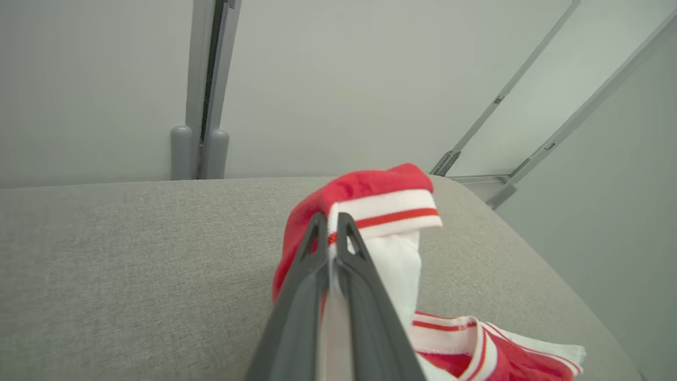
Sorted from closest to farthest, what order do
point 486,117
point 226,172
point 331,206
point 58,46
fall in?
point 331,206 → point 58,46 → point 226,172 → point 486,117

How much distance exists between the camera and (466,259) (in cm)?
36.7

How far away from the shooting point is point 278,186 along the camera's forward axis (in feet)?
1.07

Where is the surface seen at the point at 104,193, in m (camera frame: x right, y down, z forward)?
(-0.209, -0.006, 0.223)

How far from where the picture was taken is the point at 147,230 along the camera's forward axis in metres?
0.21

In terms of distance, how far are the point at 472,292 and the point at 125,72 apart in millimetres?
619

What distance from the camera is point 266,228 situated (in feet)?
0.85

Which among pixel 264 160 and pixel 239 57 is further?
pixel 264 160

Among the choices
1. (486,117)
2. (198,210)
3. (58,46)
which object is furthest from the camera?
(486,117)

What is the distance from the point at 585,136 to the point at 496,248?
0.85 metres

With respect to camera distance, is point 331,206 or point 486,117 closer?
point 331,206

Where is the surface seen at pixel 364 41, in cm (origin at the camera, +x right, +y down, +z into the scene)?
(5.7, -35.8, 57.6)

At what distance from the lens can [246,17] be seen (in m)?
0.44

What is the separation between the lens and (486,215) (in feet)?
1.74

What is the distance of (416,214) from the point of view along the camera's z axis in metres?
0.11

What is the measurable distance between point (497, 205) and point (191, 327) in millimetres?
1308

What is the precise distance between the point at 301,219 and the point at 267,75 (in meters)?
0.51

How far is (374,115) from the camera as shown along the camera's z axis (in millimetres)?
774

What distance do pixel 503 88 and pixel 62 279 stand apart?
129.2 cm

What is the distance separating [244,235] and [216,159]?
0.43m

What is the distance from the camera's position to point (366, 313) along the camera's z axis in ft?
0.21

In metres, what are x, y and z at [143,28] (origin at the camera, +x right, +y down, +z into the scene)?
(-0.302, -0.266, 0.382)

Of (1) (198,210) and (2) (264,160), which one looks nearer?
(1) (198,210)
